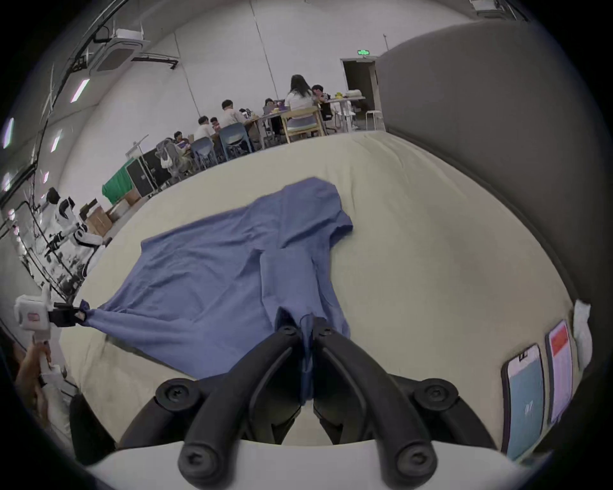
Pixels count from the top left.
Tell me if pixel x=229, y=330 is farther away than pixel x=247, y=271.
a) Yes
b) No
Answer:
b
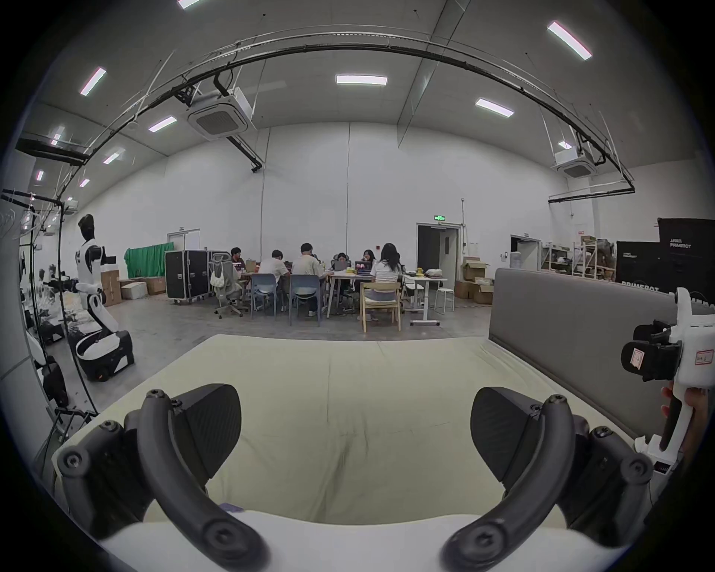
Tell me if pixel x=285, y=439 is farther away than pixel x=349, y=253.
a) No
b) Yes
Answer:
a
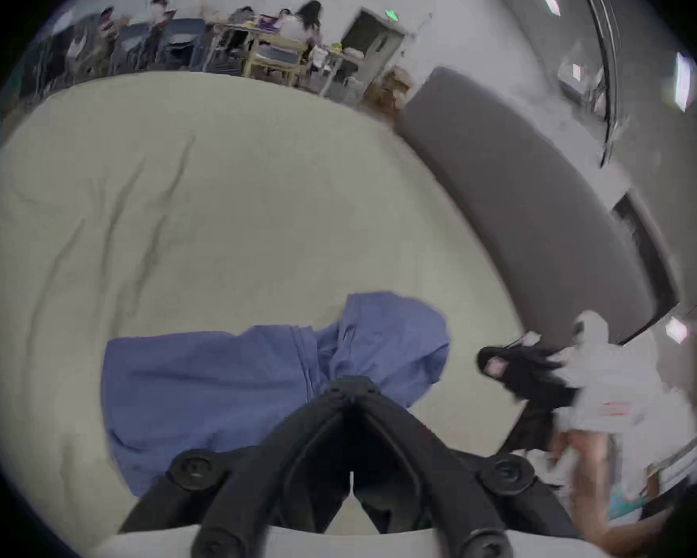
Tell me if pixel x=195, y=443 is farther away than pixel x=392, y=173.
a) No
b) Yes
Answer:
a
